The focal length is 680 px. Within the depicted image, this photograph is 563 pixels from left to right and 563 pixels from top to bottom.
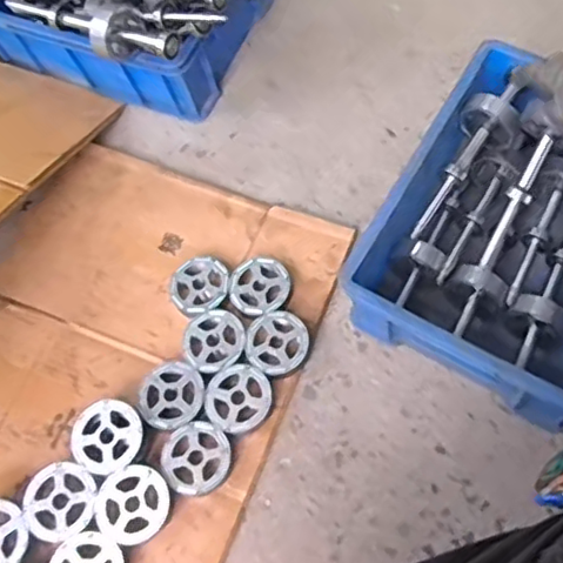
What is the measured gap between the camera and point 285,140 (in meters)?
1.022

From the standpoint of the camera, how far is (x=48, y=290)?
3.204ft

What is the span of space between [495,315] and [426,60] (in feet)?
1.455

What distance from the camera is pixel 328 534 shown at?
81.2 centimetres

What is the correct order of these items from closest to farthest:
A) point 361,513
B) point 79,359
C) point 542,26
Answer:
1. point 361,513
2. point 79,359
3. point 542,26

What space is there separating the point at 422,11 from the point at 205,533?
841 mm

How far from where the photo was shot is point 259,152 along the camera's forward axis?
1022 millimetres

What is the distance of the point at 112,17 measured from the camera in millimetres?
879

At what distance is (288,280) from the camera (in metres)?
0.899

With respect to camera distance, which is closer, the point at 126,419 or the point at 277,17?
the point at 126,419

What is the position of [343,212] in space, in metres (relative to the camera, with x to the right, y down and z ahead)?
(0.089, -0.099, 0.960)

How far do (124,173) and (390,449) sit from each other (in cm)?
54.7

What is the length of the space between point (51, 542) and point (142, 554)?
9.8 cm

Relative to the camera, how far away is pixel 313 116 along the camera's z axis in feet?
3.375

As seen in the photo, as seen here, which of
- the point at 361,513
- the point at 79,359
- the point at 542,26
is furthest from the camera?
the point at 542,26

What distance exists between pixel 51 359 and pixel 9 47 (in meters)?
0.512

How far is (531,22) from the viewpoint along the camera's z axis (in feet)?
3.445

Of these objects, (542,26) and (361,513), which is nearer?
(361,513)

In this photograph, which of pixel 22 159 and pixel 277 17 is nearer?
pixel 22 159

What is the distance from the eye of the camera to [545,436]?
2.669ft

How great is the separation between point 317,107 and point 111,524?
0.621m

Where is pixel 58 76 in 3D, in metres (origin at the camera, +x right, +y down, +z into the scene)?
(-0.362, -0.334, 1.114)

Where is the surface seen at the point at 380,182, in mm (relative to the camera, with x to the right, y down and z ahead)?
(143, -143, 970)
